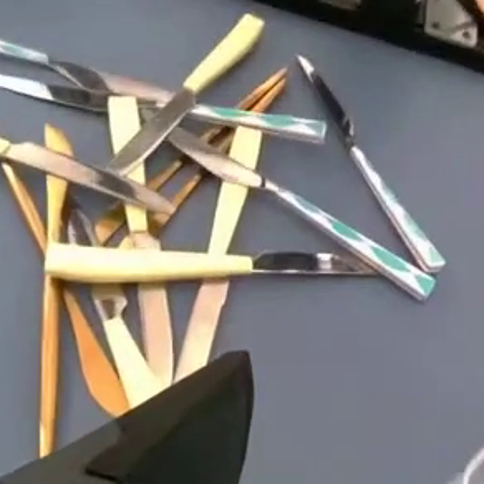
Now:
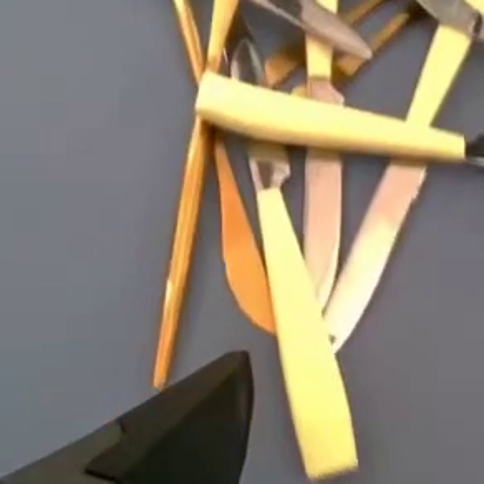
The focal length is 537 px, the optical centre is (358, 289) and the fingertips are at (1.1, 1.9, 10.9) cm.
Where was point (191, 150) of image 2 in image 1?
[45, 300]
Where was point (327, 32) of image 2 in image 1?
[141, 198]
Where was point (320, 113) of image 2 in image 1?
[144, 257]
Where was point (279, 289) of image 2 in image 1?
[131, 389]
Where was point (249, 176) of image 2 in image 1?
[95, 311]
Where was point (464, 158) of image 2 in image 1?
[253, 271]
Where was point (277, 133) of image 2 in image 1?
[113, 277]
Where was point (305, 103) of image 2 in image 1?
[132, 252]
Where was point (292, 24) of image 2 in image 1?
[112, 196]
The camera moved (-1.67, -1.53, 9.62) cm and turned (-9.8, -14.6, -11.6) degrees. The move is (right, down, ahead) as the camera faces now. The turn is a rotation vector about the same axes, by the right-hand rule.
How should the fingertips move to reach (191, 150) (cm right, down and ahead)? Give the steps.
In image 1: (45, 300)
Lens distortion: small, but the shift is too small to rely on once the turn is undone
Estimated depth ≈ 21.2 cm
Right of the camera = (x - centre x) · depth / focal length = (191 - 358) · 21.2 / 537 = -6.6 cm
Down from the camera = (y - centre y) · depth / focal length = (150 - 289) · 21.2 / 537 = -5.5 cm
Offset = (right, down, depth) - fingertips = (-6.6, -5.5, 21.2) - (1.1, 1.9, 10.9) = (-7.7, -7.4, 10.3) cm
Between the fingers? no
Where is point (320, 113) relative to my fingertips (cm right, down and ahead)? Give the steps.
In image 1: (144, 257)
Lens distortion: small
Without the rotation = (144, 257) rotated by (9.8, 14.6, 11.6) degrees = (306, 140)
Disparity in y = 140 - 113 = 27 px
Pixels from centre = 140 - 289 = -149 px
Depth = (focal length · move down - pixels from centre · move ahead) / disparity = (537 · (-1.53) - (-149) · 9.62) / 27 = (-821.61 - (-1433.38)) / 27 = 611.77 / 27 = 22.7 cm
Right of the camera = (x - centre x) · depth / focal length = (320 - 358) · 22.7 / 537 = -1.6 cm
Down from the camera = (y - centre y) · depth / focal length = (113 - 289) · 22.7 / 537 = -7.4 cm
Offset = (right, down, depth) - fingertips = (-1.6, -7.4, 22.7) - (1.1, 1.9, 10.9) = (-2.7, -9.3, 11.8) cm
Between the fingers? no
